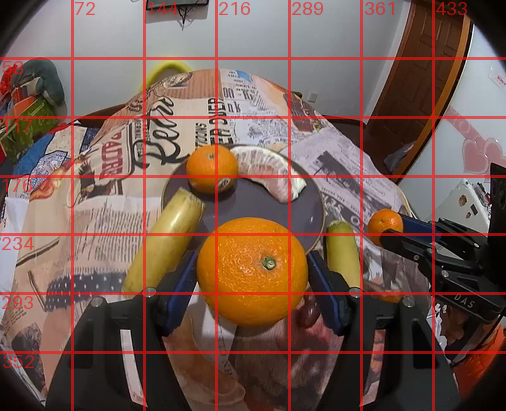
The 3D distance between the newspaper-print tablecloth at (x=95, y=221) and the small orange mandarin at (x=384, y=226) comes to 29.9 cm.
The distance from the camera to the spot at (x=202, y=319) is 14.1 cm.
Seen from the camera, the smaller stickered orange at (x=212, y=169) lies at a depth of 20.8 cm.
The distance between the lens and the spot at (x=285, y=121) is 42.3 cm.
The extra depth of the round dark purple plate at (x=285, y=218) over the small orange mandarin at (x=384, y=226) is 8.7 cm.
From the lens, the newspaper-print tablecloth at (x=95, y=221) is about 16.8 cm away.
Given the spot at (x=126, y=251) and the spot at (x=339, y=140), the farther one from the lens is the spot at (x=339, y=140).
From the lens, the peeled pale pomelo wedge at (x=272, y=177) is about 25.0 cm away.
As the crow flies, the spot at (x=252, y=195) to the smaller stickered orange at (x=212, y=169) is 6.5 cm.
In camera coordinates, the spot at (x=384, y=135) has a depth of 172.3 cm.
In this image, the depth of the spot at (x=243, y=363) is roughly 11.8 cm.
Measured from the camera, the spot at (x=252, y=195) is 24.6 cm away.
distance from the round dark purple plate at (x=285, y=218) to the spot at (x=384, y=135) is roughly 220.8 cm
